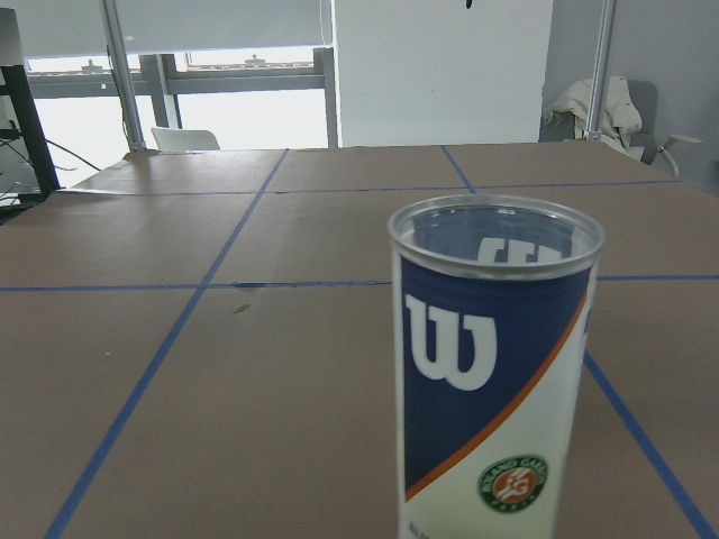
Guess how far the spot at pixel (361, 302) is from the lens. Measure in inches. 23.1
Taking 13 in as the threshold, is the spot at pixel (23, 330) beyond it from the camera? (Y/N) Y
How far away does the spot at pixel (72, 376) sit from the point where this was shot, in inches? 18.6
How far does the camera sit from the spot at pixel (280, 238), in inches? 30.3
If you stretched a string from the spot at pixel (23, 330) straight to the spot at pixel (72, 376), how long would it be, in inches? 4.9
Find the depth of the spot at pixel (56, 292). Measure in inches. 24.6
Is the gap between the camera and the spot at pixel (636, 330) smaller than 28 in? (Y/N) Y
